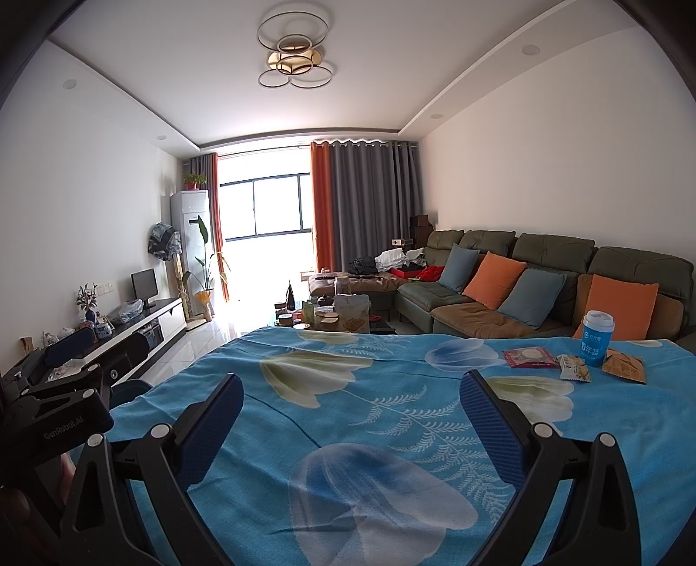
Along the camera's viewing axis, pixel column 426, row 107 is 225.5 centimeters out.
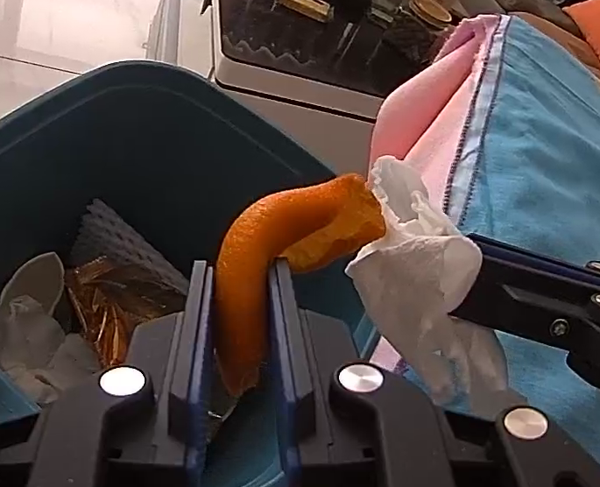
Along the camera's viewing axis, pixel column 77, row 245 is 28.3 centimeters out.
